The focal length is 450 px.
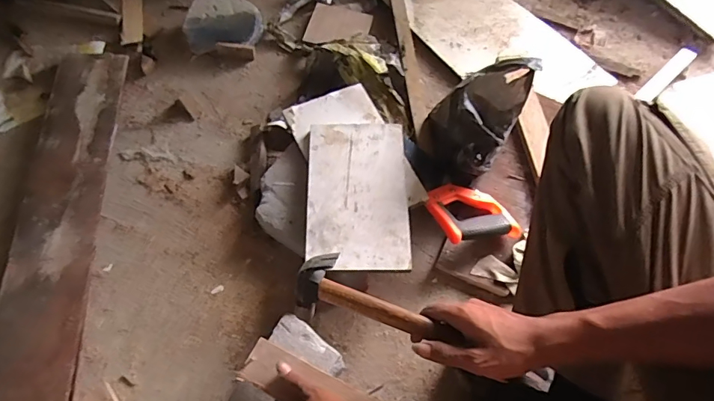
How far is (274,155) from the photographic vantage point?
2.624 feet

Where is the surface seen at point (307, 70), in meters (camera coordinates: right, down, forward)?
(-0.093, -0.247, 0.857)

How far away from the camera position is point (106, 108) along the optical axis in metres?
0.79

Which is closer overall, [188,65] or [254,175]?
[254,175]

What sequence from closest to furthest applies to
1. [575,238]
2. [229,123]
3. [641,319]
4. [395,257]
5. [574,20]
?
[641,319], [575,238], [395,257], [229,123], [574,20]

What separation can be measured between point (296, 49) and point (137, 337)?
1.944 ft

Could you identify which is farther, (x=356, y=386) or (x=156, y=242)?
(x=156, y=242)

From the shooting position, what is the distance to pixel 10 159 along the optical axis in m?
0.76

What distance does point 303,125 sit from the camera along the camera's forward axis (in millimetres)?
746

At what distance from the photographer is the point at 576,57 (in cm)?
94.6

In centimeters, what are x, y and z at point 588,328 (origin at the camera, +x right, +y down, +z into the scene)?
(21.0, 11.6, 40.7)

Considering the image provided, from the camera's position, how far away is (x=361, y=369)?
0.66 m

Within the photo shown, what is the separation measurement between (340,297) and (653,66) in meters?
0.90

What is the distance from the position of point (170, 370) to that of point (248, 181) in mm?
313

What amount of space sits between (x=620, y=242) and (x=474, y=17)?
0.67 meters

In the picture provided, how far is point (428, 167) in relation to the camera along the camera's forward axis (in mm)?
797

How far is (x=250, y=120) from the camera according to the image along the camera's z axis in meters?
0.84

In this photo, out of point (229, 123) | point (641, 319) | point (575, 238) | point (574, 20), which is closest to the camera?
point (641, 319)

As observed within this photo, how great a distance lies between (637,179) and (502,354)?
24.2 cm

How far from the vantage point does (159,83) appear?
0.87m

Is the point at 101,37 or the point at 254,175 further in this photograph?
the point at 101,37

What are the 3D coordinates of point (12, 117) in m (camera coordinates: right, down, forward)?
(-0.622, -0.151, 0.812)

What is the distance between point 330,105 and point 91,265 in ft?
1.50
